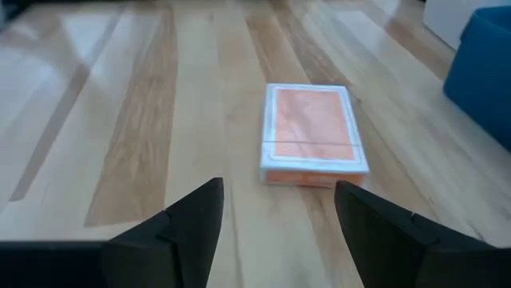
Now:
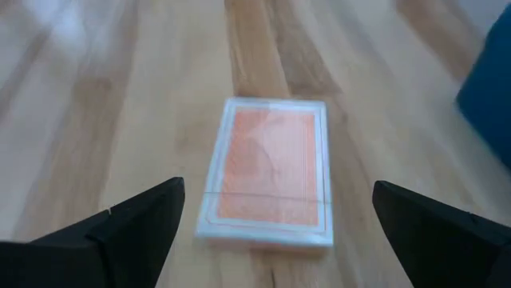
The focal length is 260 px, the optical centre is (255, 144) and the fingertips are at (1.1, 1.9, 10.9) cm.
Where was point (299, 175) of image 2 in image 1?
[334, 129]
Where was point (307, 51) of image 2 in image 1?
[321, 58]
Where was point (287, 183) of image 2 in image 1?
[326, 134]
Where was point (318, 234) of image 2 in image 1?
[356, 164]
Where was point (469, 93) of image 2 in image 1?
[451, 82]
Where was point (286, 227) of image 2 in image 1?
[330, 161]
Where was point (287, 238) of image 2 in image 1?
[333, 167]
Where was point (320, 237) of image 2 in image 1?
[358, 166]
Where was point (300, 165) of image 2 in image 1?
[334, 123]
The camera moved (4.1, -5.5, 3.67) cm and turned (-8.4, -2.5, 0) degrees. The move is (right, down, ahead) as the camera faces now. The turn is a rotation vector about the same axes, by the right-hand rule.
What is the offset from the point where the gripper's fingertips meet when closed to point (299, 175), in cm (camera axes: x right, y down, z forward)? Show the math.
Match in image 1: (334, 129)
Lens distortion: small
With the camera's turn undone = (334, 129) rotated by (8.4, 2.5, 0) degrees = (348, 90)
Disparity in y = 90 − 175 = -85 px
Pixels from centre = 90 − 144 = -54 px
Depth = (focal length × move down − pixels from centre × move ahead) ÷ disparity = (260 × (-5.5) − (-54) × 3.67) ÷ (-85) = (-1430 − (-198.18)) ÷ (-85) = -1231.82 ÷ (-85) = 14.5 cm
Right of the camera = (x − centre x) × depth ÷ focal length = (299 − 255) × 14.5 ÷ 260 = 2.5 cm
Down from the camera = (y − centre y) × depth ÷ focal length = (175 − 144) × 14.5 ÷ 260 = 1.7 cm
From the fingertips = (right, down, depth) − fingertips = (2.5, 1.7, 14.5) − (1.1, 1.9, 10.9) = (1.4, -0.2, 3.6) cm
Between the fingers? no
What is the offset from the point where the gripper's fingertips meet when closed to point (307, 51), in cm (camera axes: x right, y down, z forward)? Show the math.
Match in image 1: (321, 58)
Lens distortion: small
With the camera's turn undone = (321, 58) rotated by (8.4, 2.5, 0) degrees = (338, 12)
Disparity in y = 12 − 51 = -39 px
Pixels from centre = 12 − 144 = -132 px
Depth = (focal length × move down − pixels from centre × move ahead) ÷ disparity = (260 × (-5.5) − (-132) × 3.67) ÷ (-39) = (-1430 − (-484.44)) ÷ (-39) = -945.56 ÷ (-39) = 24.2 cm
Right of the camera = (x − centre x) × depth ÷ focal length = (307 − 255) × 24.2 ÷ 260 = 4.8 cm
Down from the camera = (y − centre y) × depth ÷ focal length = (51 − 144) × 24.2 ÷ 260 = -8.7 cm
From the fingertips = (right, down, depth) − fingertips = (4.8, -8.7, 24.2) − (1.1, 1.9, 10.9) = (3.7, -10.6, 13.3) cm
Between the fingers? no
